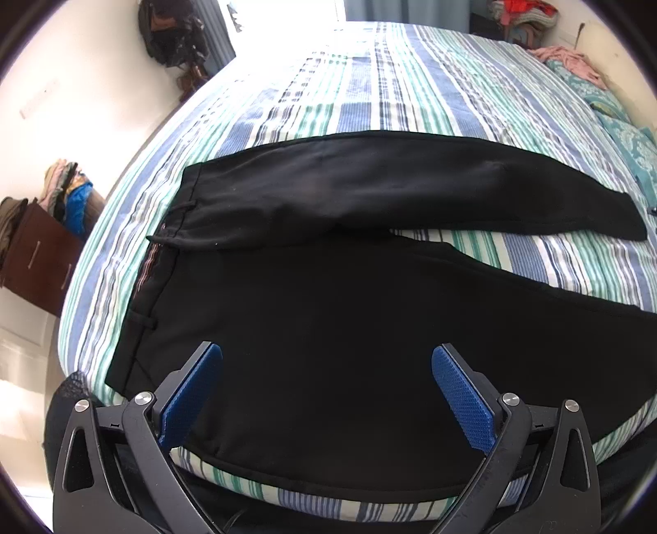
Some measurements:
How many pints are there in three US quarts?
There are six pints in three US quarts.
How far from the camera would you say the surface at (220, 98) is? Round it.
50 centimeters
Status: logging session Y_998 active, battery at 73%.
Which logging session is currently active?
Y_998
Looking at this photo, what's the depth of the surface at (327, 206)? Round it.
23 centimeters
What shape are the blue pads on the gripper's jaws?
Long and rectangular
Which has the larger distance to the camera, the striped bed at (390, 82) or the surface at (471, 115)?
the striped bed at (390, 82)
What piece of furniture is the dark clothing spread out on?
Bed
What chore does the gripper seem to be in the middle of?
Folding laundry
